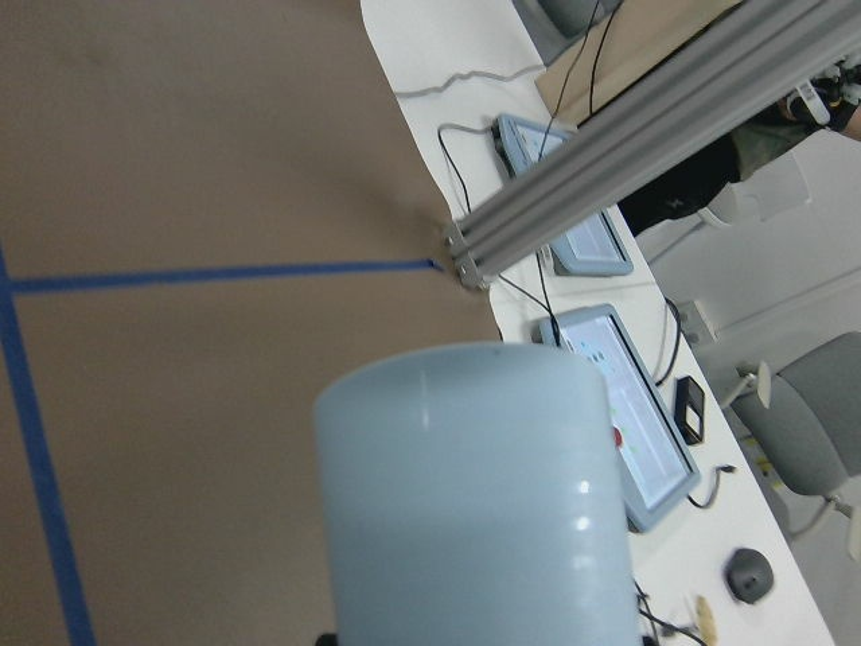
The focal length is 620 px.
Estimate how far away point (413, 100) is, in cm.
90.3
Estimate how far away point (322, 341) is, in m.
0.459
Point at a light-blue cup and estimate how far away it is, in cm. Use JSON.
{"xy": [476, 528], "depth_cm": 10.7}
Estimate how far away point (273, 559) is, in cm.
36.5
